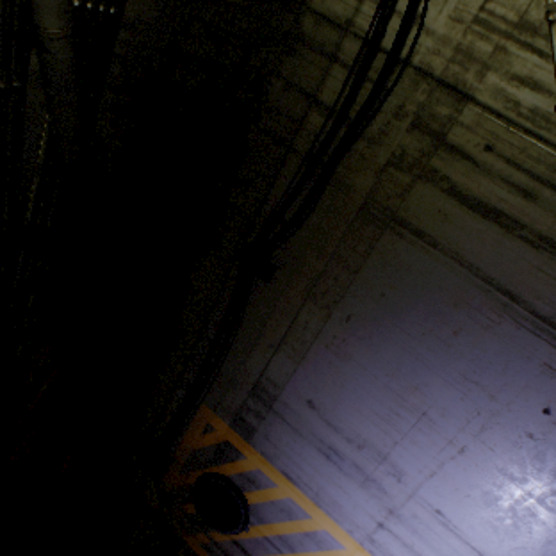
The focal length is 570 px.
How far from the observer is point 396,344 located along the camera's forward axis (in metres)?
5.17

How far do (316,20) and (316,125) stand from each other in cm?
78

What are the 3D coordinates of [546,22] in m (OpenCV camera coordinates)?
(1.69, -1.60, 4.28)

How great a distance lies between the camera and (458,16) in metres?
4.53

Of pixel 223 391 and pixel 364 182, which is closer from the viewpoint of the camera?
pixel 364 182

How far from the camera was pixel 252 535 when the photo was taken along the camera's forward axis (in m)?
6.48

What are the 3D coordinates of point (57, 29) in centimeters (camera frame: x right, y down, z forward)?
(-141, -153, 374)

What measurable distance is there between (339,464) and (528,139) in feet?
10.7

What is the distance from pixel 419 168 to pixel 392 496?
118 inches

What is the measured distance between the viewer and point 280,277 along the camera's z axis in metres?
5.62

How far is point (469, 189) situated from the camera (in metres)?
4.67

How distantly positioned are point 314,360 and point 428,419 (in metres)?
1.17

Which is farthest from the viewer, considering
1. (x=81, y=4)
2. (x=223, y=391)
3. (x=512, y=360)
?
(x=223, y=391)

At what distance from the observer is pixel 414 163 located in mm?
4835

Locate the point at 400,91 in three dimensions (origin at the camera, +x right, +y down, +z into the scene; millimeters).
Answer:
(887, -1361, 4801)

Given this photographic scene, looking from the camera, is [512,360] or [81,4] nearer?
[81,4]

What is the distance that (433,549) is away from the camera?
533 cm

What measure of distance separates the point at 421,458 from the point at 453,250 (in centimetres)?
191

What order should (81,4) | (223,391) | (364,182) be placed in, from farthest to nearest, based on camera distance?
1. (223,391)
2. (364,182)
3. (81,4)

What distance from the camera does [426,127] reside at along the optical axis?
4.75 metres

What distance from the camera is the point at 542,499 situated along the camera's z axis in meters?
4.77

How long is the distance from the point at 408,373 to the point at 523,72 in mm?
2394

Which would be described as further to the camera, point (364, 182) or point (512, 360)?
point (364, 182)
